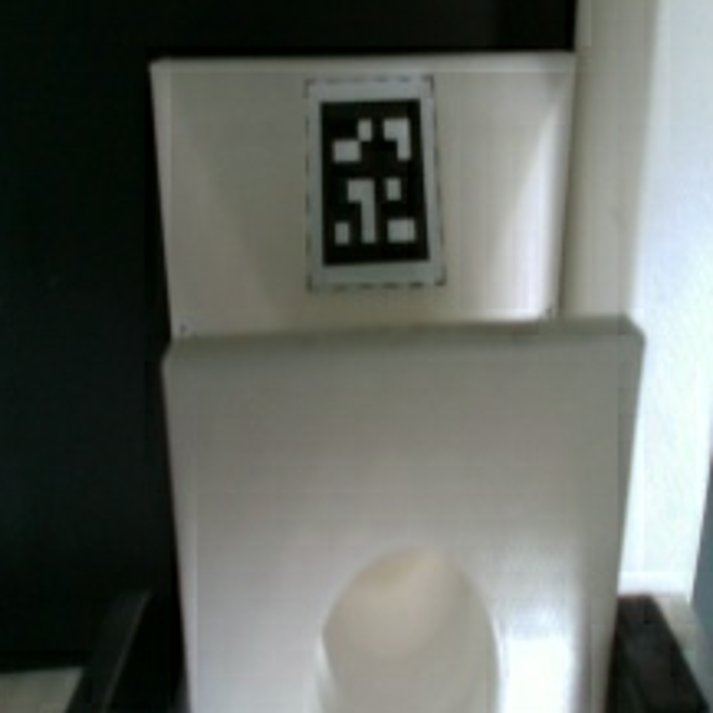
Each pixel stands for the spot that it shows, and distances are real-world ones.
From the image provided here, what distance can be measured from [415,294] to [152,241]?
5.9 cm

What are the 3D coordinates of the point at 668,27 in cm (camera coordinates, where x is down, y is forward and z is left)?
(-3.0, 8.5, -5.1)

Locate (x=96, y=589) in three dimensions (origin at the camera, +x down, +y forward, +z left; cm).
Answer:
(3.3, 13.2, 6.5)

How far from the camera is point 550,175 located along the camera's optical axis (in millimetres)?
107

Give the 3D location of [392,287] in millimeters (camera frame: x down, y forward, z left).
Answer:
(-8, 106, -7)

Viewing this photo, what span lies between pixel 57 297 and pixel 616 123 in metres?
0.118

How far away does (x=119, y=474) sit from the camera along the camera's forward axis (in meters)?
0.126

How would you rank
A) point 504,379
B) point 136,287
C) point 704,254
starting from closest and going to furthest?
1. point 504,379
2. point 704,254
3. point 136,287

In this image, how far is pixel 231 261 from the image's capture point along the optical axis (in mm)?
102

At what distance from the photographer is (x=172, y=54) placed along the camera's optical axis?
0.109 metres

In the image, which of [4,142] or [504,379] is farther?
[4,142]

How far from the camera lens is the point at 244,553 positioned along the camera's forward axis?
71 millimetres

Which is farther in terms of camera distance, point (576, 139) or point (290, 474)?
point (576, 139)

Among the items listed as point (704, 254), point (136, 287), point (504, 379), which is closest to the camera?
point (504, 379)

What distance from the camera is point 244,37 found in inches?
4.30

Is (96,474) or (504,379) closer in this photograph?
(504,379)

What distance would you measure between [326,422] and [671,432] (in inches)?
2.77

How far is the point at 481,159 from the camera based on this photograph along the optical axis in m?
0.106

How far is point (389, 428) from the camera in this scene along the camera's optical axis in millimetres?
68

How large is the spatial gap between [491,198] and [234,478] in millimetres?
64

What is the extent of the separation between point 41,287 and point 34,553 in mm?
39

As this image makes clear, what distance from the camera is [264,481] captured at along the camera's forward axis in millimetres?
69
